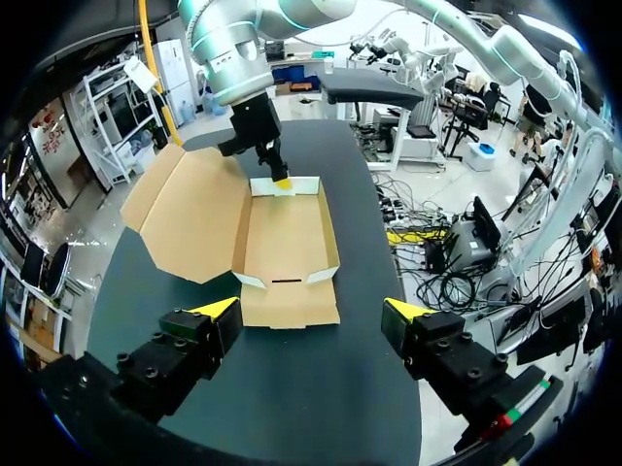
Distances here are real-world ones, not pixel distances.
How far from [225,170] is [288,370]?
33.7 centimetres

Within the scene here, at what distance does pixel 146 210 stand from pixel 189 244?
7.3 centimetres

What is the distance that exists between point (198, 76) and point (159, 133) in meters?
1.82

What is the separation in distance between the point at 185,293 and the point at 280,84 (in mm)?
4348

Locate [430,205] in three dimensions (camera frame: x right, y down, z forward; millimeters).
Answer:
(946, -181, 1460)

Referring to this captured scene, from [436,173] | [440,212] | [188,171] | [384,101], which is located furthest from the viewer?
[436,173]

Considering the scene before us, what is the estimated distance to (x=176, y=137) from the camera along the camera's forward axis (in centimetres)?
85.2

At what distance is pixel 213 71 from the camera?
0.20 meters

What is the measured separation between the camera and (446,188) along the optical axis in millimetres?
1589

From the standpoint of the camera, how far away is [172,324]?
62mm

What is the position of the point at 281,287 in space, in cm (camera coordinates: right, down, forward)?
(-4.7, 9.0, 29.7)

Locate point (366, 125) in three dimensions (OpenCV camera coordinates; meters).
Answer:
(0.594, -1.123, 2.006)

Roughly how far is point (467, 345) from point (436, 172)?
2.15m

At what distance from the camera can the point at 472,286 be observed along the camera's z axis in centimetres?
85.4

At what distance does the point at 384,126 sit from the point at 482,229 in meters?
1.55

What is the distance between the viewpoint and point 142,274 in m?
0.32

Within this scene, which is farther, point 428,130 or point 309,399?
point 428,130

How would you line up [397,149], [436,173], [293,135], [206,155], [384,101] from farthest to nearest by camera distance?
[436,173] > [397,149] > [384,101] > [293,135] > [206,155]

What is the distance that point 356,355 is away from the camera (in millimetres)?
238

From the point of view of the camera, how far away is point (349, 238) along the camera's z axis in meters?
0.36

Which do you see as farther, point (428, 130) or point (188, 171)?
point (428, 130)

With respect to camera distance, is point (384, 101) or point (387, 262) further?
point (384, 101)

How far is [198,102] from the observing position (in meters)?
3.37
